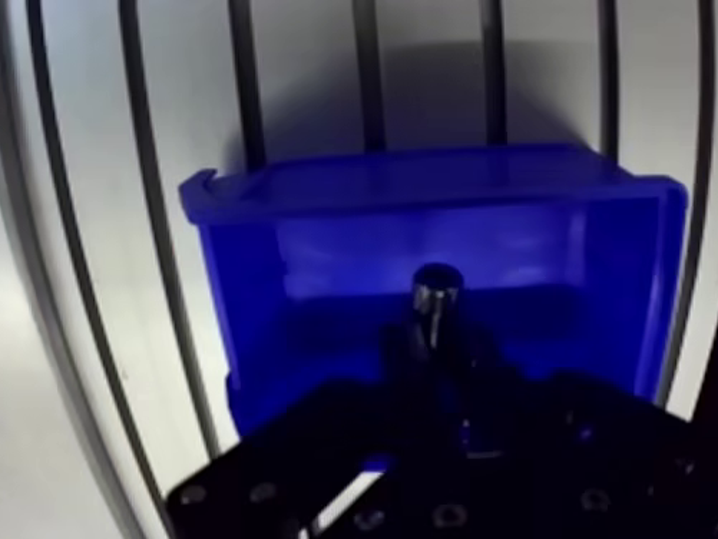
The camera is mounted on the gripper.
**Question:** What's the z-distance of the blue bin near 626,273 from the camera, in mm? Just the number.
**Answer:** 184

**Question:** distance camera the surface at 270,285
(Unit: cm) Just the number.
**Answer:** 23

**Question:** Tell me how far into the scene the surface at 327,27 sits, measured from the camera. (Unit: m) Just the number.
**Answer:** 0.20

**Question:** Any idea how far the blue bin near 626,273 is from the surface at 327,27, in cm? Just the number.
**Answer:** 15

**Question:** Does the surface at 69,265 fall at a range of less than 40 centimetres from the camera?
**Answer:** yep

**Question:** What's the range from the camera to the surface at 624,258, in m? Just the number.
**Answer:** 0.19

